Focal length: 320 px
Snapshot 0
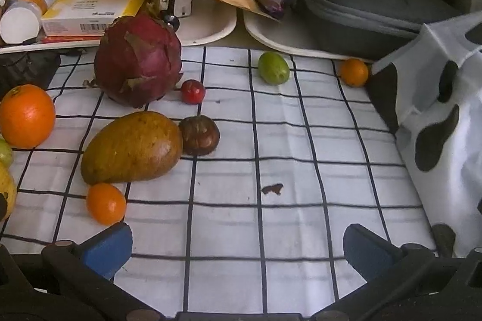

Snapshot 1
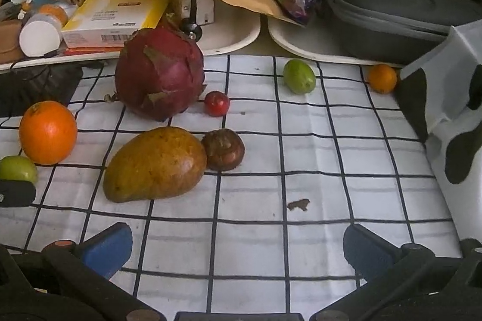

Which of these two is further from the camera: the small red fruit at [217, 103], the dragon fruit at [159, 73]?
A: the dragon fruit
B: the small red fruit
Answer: B
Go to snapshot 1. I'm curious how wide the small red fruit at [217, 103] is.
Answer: 0.9 inches.
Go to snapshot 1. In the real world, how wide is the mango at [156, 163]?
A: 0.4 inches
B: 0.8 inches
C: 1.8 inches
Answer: C
